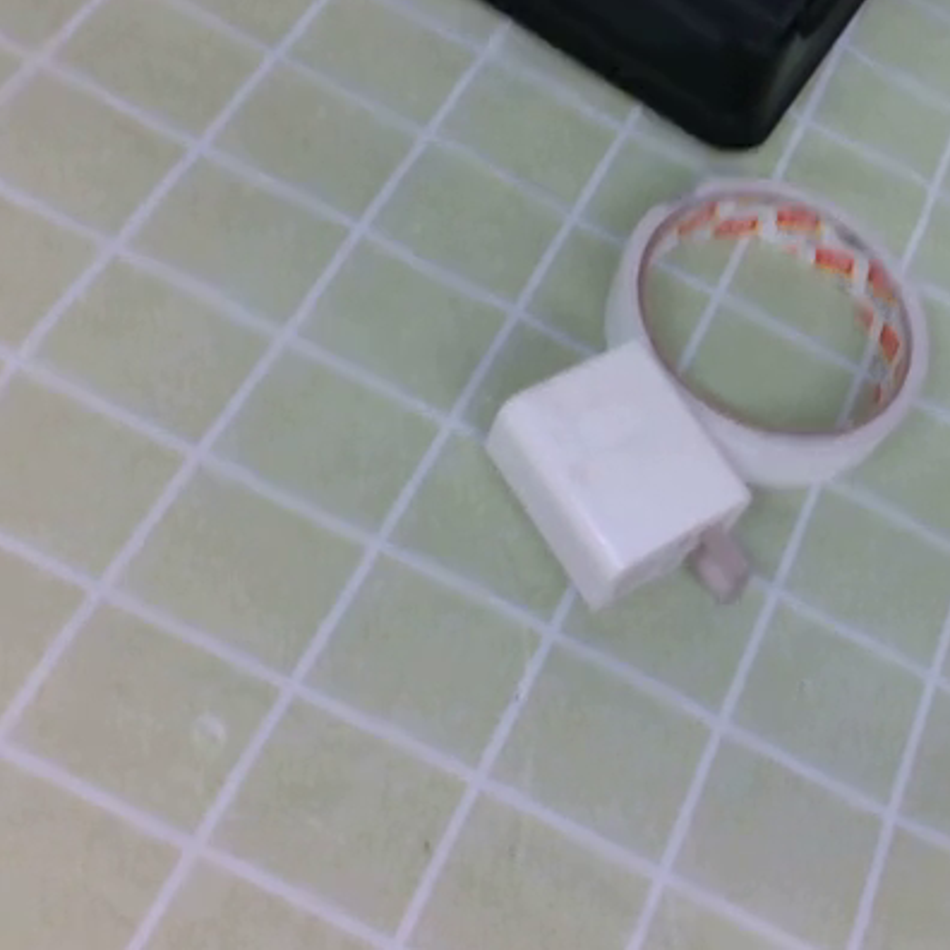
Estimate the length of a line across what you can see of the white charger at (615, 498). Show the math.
Actual span ≈ 5.0 cm
Edges: (549, 543), (710, 437)
Span in pixels = √((710 - 549)² + (543 - 437)²) = 193 px
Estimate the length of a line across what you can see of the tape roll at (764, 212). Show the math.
Actual span ≈ 9.5 cm
Edges: (657, 207), (886, 436)
Span in pixels = √((886 - 657)² + (436 - 207)²) = 324 px
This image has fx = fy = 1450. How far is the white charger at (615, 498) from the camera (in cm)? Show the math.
Depth = focal length · actual span / span in pixels = 1450 · 5.0 / 193 = 37.6 cm
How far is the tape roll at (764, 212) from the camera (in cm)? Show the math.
Depth = focal length · actual span / span in pixels = 1450 · 9.5 / 324 = 42.5 cm
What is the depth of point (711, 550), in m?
0.38
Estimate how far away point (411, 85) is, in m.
0.44
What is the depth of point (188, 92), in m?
0.42
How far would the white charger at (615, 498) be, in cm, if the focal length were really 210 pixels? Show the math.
Depth = focal length · actual span / span in pixels = 210 · 5.0 / 193 = 5.4 cm
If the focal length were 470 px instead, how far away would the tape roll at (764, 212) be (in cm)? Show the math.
Depth = focal length · actual span / span in pixels = 470 · 9.5 / 324 = 13.8 cm
